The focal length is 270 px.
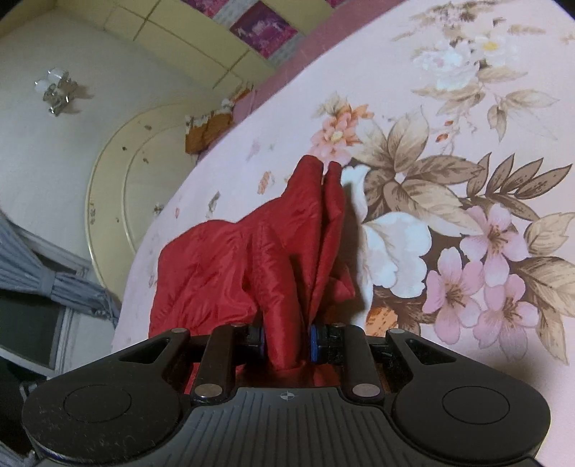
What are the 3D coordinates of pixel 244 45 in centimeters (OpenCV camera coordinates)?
(-40.0, -170.9, 176.5)

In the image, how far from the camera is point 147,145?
1424 mm

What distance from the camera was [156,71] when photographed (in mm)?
1673

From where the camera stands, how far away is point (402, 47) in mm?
262

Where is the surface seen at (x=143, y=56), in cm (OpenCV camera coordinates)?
(-127.5, -165.7, 160.4)

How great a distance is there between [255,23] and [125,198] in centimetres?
169.8

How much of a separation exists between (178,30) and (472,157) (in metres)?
2.48

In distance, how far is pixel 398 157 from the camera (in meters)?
0.21

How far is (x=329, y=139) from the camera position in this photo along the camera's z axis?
300 millimetres

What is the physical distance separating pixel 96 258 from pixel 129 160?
62.2 centimetres

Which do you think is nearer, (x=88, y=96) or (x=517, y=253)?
(x=517, y=253)

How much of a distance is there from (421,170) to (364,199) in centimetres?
5.6

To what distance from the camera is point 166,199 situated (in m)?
1.41

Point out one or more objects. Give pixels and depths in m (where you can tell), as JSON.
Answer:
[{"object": "grey curtain", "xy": [54, 283]}, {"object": "jacket", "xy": [233, 259]}, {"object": "bedspread", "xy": [449, 125], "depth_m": 0.182}]

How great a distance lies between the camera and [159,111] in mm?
1568

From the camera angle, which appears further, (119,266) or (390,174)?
(119,266)

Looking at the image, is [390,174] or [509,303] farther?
[390,174]

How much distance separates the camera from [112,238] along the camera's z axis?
3.630ft
